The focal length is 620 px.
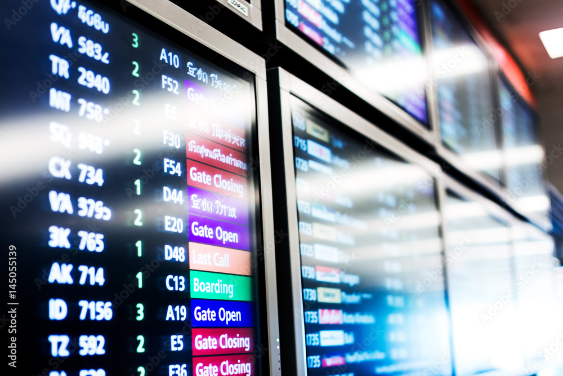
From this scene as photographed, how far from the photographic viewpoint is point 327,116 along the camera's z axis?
1513 millimetres

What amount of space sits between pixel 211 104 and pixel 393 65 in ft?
3.21

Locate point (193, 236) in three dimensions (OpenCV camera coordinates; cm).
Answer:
(-15, 8, 104)

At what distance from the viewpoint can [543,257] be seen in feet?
12.9

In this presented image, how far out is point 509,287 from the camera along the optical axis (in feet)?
9.66

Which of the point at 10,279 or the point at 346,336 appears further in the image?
the point at 346,336

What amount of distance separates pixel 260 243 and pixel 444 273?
110cm

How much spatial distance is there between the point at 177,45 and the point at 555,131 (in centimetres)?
478

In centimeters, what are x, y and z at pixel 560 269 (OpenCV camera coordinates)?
(297, 87, 661)

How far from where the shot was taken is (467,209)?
8.27ft

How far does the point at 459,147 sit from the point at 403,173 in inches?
26.4

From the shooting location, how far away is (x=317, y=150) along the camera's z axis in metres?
1.46

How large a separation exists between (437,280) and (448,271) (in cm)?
11

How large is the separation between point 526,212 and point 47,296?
10.2 feet

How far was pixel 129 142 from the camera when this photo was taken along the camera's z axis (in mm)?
944

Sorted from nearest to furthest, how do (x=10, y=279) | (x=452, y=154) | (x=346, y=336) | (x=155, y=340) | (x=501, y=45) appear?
(x=10, y=279) → (x=155, y=340) → (x=346, y=336) → (x=452, y=154) → (x=501, y=45)

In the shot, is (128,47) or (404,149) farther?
(404,149)

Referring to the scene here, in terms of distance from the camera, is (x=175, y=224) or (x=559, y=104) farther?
(x=559, y=104)

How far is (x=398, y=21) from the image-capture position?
2.12 meters

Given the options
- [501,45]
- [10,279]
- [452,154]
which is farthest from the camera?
[501,45]

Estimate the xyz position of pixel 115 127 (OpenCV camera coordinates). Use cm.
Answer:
(-25, -9, 92)

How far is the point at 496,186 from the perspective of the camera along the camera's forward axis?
292 cm

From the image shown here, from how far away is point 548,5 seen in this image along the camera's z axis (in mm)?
3105
